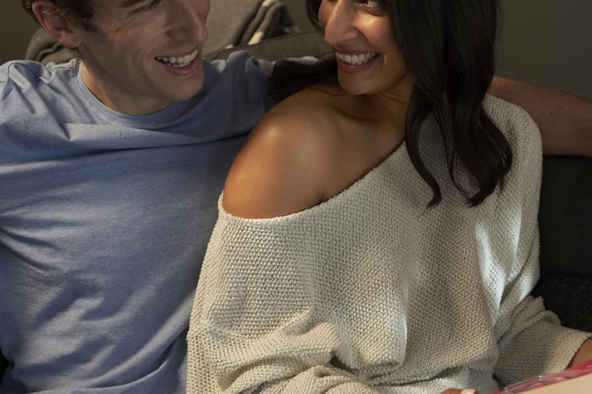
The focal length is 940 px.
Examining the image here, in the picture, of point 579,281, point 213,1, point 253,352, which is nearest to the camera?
point 253,352

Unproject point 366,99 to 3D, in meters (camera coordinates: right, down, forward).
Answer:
(0.11, -0.15, 1.43)

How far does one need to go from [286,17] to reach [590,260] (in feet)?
3.10

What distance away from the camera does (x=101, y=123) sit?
4.61 feet

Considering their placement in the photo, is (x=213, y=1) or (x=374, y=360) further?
(x=213, y=1)

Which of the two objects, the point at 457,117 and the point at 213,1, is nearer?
the point at 457,117

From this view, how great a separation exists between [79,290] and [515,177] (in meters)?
0.68

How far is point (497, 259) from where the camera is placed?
57.0 inches

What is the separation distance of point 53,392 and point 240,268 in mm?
361

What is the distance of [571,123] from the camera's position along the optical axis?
5.06 ft

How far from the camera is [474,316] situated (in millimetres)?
1389

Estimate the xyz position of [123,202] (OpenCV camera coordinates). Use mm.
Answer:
(-251, 8, 1386)

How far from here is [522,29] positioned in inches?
97.1

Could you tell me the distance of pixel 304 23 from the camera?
2.66 m

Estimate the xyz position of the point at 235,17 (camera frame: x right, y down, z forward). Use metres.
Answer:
(-0.13, -0.39, 2.05)

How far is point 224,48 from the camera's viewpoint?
1.87m

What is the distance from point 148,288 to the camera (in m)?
1.37

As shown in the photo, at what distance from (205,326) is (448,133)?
0.47 metres

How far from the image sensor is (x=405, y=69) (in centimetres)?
132

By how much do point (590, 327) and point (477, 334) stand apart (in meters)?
0.24

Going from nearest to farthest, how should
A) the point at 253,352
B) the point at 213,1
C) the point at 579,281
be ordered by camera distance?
the point at 253,352, the point at 579,281, the point at 213,1

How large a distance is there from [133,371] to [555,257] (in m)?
0.71

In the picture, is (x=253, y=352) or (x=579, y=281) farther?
(x=579, y=281)
